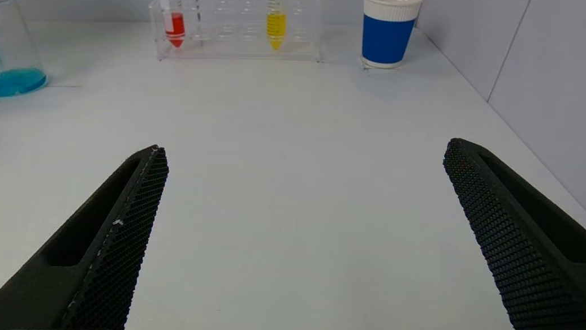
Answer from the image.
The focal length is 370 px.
Question: Farther one, pixel 311,281 or pixel 433,84?
(A) pixel 311,281
(B) pixel 433,84
Answer: (B) pixel 433,84

Question: How far is pixel 433,84 located from pixel 444,286?
(A) 19.8 centimeters
(B) 12.0 centimeters
(C) 32.5 centimeters
Answer: (C) 32.5 centimeters

Question: How do pixel 238,149 and pixel 164,70 compare, which is closer to the camera?
(A) pixel 238,149
(B) pixel 164,70
Answer: (A) pixel 238,149

